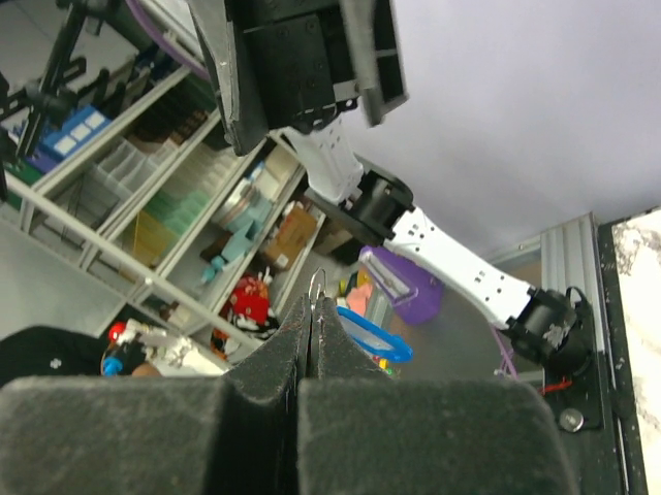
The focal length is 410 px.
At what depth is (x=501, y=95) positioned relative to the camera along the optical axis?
0.62 m

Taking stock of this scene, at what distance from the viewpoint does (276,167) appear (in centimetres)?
267.3

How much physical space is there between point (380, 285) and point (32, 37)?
2536 millimetres

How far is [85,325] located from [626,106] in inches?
94.52

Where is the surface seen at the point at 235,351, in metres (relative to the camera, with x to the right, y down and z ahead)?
(-0.538, 0.561, 2.238)

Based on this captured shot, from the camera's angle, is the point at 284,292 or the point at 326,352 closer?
the point at 326,352

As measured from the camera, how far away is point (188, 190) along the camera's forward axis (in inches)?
92.09

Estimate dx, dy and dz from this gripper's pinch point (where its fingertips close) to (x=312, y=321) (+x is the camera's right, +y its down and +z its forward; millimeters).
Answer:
(0, 0, -36)

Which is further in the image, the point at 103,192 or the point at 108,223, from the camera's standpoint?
the point at 103,192

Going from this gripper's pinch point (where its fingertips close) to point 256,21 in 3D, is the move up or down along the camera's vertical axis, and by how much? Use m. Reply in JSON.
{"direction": "up", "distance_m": 0.130}

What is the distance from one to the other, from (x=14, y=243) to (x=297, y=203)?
1541 mm

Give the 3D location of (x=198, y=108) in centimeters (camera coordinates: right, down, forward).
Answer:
(-84.2, -88.4, 252.6)

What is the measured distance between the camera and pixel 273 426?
49mm

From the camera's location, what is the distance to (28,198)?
1.68m

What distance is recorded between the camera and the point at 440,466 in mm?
29

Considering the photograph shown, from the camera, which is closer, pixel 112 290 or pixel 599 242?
pixel 599 242

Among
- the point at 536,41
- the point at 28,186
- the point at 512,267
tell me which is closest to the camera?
the point at 536,41

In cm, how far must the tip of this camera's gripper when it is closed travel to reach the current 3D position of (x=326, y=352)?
6.0

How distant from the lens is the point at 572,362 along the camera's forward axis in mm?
540

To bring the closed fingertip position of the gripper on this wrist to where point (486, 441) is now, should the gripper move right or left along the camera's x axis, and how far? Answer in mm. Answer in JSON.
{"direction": "right", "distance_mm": 18}

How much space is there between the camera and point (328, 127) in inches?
16.42

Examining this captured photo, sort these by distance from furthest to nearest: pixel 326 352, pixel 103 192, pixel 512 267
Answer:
pixel 103 192
pixel 512 267
pixel 326 352

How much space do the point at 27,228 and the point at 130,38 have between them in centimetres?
140.9

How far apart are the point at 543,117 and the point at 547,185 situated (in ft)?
0.45

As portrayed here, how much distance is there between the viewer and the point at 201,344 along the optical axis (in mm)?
2306

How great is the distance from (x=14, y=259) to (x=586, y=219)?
243.1 cm

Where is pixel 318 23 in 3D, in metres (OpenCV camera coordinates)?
(-0.007, -0.114, 0.202)
